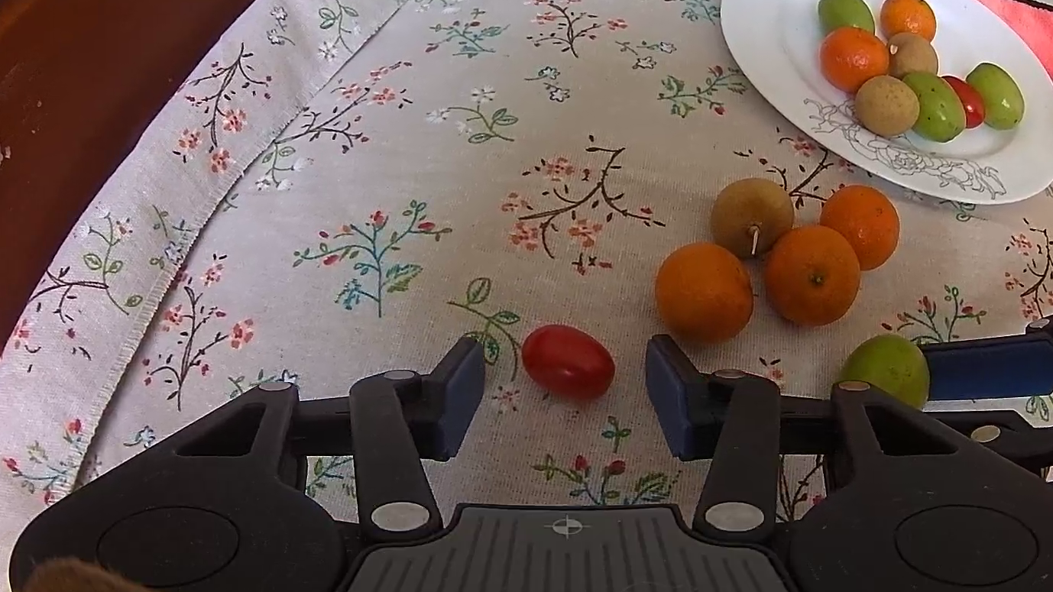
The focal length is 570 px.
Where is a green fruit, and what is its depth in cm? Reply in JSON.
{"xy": [999, 90], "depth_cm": 22.2}
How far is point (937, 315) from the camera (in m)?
0.180
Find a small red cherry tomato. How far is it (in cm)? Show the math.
Position in the image: (562, 359)
Opposite edges: (524, 341), (610, 384)
Size in pixels = sqrt((610 - 524)^2 + (384 - 341)^2) = 96 px
Real size ≈ 2.8 cm
Distance = focal length * real size / size in pixels = 570 * 2.8 / 96 = 16.6 cm
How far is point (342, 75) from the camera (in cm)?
26.6
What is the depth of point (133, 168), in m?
0.176
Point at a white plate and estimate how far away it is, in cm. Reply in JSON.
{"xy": [769, 17], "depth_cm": 28.1}
